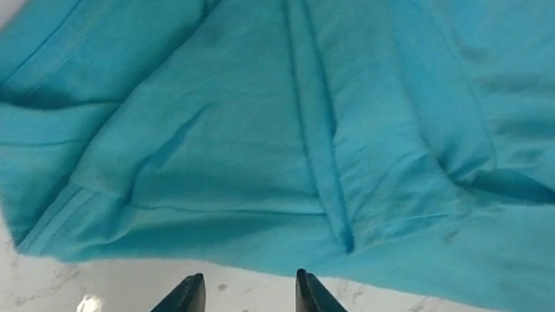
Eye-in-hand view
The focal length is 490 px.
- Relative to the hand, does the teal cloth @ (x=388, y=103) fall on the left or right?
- Right
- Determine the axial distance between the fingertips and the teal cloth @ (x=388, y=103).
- 4.1 inches
